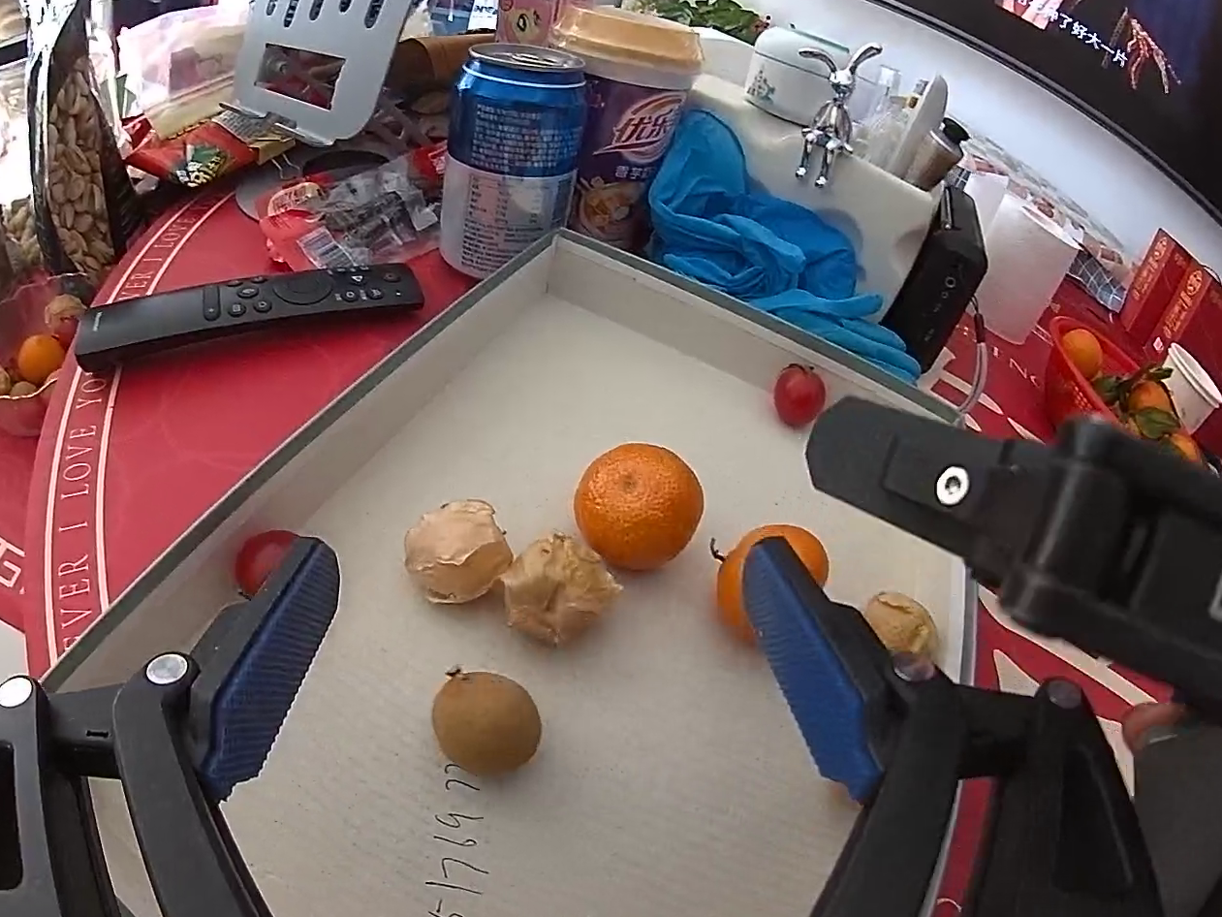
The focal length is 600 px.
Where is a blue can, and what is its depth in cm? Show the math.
Position in the image: (511, 163)
Opposite edges: (448, 156), (576, 167)
Size in pixels = sqrt((576 - 448)**2 + (167 - 156)**2) = 128 px
Physical size ~ 5.7 cm
Depth = focal length * physical size / size in pixels = 600 * 5.7 / 128 = 26.7 cm
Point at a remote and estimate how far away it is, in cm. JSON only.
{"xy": [253, 307], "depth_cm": 22.5}
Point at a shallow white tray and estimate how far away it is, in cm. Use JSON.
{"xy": [456, 347], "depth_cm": 22.3}
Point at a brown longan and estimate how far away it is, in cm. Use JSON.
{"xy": [486, 722], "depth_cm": 11.6}
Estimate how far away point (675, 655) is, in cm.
15.8
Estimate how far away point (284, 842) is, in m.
0.102
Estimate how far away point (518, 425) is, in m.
0.217
